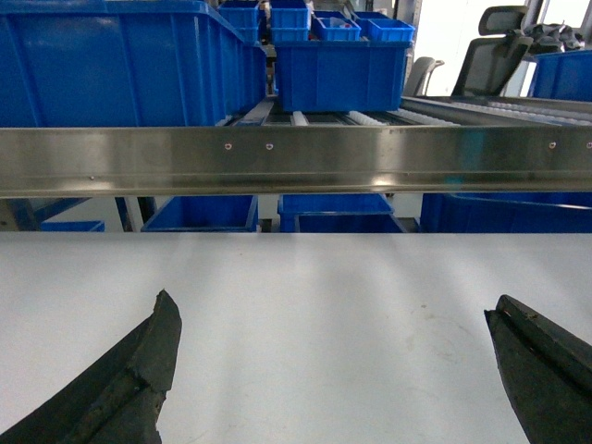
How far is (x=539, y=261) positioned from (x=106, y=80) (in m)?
0.670

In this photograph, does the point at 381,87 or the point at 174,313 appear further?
the point at 381,87

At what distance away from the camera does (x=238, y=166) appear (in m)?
0.536

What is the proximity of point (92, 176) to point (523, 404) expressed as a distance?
1.899 ft

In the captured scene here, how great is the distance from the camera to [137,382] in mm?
83

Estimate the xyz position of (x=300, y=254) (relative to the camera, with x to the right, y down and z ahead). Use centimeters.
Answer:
(-0.4, 3.6, 57.4)

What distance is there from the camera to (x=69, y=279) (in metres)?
0.522

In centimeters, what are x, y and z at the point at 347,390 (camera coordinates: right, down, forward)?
(4.4, 15.9, 37.0)

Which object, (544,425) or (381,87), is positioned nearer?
(544,425)

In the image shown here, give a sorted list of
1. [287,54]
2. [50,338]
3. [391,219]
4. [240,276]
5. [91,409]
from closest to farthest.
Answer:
[91,409] < [50,338] < [240,276] < [287,54] < [391,219]

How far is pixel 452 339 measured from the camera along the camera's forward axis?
429 mm

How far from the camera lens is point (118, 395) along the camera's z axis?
0.254 ft

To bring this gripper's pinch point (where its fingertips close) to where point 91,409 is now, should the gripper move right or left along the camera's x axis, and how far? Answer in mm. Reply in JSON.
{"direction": "left", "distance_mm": 49}

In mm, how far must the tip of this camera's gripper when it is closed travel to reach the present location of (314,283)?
419

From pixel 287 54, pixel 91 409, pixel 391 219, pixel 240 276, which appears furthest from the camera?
pixel 391 219

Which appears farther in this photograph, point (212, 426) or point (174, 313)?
point (212, 426)

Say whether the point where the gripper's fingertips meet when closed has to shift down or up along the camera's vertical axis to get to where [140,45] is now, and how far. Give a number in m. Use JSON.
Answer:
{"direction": "up", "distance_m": 0.258}

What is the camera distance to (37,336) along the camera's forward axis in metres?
0.432

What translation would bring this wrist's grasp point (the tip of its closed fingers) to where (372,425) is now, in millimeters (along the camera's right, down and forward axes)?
(55, 155, 239)

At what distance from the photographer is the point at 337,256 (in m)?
0.571

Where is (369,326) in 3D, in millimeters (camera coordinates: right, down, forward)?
(79, 114, 446)

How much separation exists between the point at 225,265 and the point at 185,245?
0.090 m

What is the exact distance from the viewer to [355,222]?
1.270 metres

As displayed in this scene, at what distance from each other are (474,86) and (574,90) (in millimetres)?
848

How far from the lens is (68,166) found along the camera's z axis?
1.718 ft

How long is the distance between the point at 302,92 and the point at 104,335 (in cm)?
74.3

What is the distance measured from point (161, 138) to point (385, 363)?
0.404m
